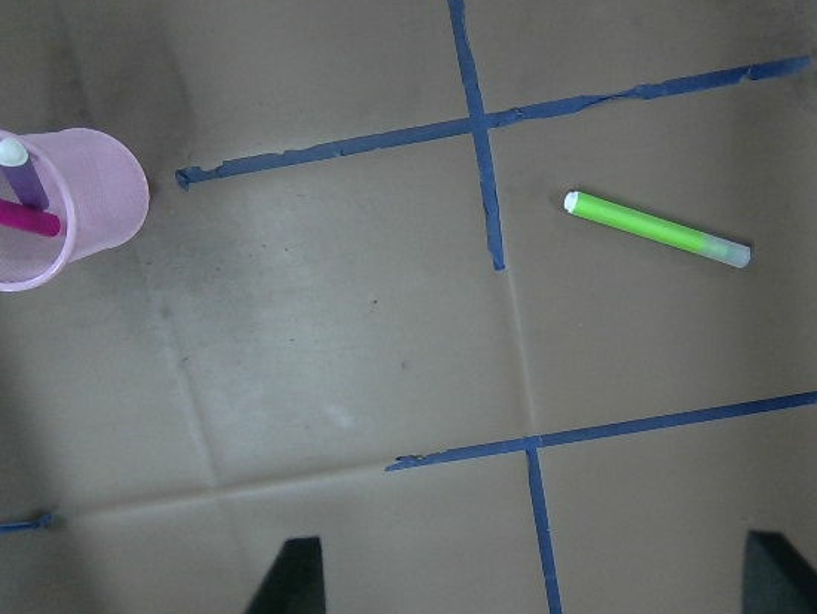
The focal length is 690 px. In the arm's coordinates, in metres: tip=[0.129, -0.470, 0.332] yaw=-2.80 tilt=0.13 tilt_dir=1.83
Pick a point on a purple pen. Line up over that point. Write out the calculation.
Purple pen: at (15, 158)
Where the gripper would land: (501, 279)
Gap right in the picture ~ -0.250 m
Gap up in the picture ~ 0.091 m
Picture right, in the arm's axes = (cos(yaw), sin(yaw)) = (cos(-2.80), sin(-2.80)) = (-0.942, -0.335)
Picture up, in the arm's axes = (-sin(yaw), cos(yaw)) = (0.335, -0.942)
Move = gap right * picture right + gap up * picture up = -0.250 * (-0.942, -0.335) + 0.091 * (0.335, -0.942) = (0.266, -0.002) m
New position = tip + move = (0.129, -0.470) + (0.266, -0.002) = (0.395, -0.472) m
Length of the move = sqrt(0.266**2 + (-0.002)**2) = 0.266 m
Lined up before moving (within 0.02 m)? 0.266 >= 0.02, so no
